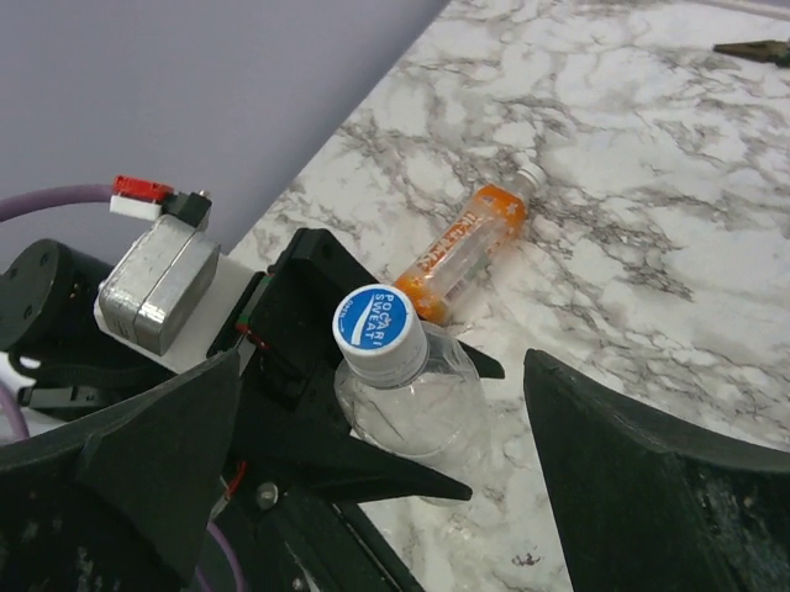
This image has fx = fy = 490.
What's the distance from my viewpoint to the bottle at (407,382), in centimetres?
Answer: 18.1 cm
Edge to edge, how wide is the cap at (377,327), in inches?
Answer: 1.1 in
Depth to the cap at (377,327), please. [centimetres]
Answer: 16.5 cm
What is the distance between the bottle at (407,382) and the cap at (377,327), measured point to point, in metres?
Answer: 0.029 m
